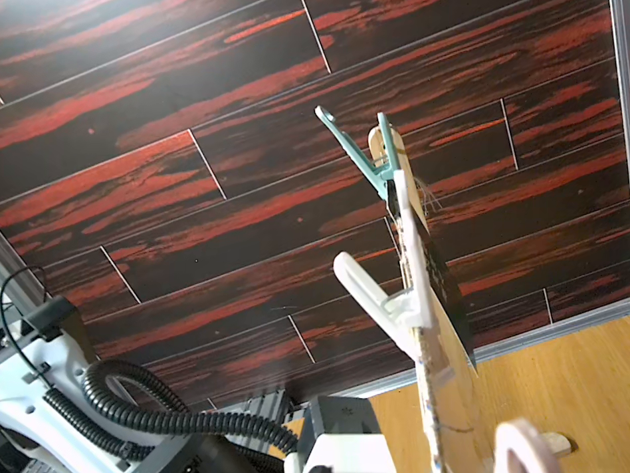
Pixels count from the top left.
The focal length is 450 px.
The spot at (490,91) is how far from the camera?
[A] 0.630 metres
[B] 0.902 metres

A

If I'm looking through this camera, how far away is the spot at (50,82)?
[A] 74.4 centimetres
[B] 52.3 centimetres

A

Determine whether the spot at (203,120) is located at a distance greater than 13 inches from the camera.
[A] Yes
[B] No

A

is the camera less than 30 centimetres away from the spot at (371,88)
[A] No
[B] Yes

A

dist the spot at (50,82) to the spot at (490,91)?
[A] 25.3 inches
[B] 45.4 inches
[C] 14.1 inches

A

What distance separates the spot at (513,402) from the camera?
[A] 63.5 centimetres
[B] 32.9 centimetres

A

